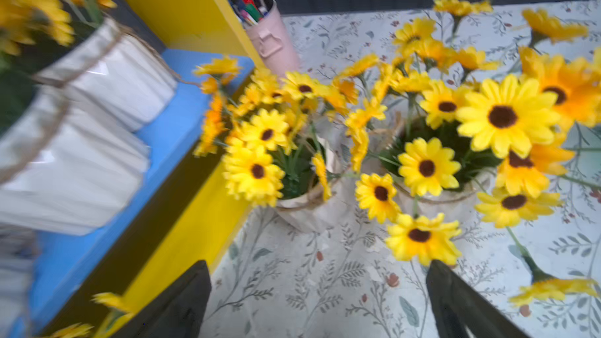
In camera terms, does the TCP go up or down to point at the sunflower pot near x=113, y=71?
=> Up in the wrist-cam view.
from the fingertips, is the pen cup under 30 cm away
Return a boolean.
=> false
left or right of the gripper, the blue board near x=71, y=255?
=> Left.
Sideways adjustment for the sunflower pot near x=113, y=71?
=> 18.8 cm left, approximately.
The blue board: how far in front of the fingers, along the direction the hand points?
=> Approx. 6.0 cm.
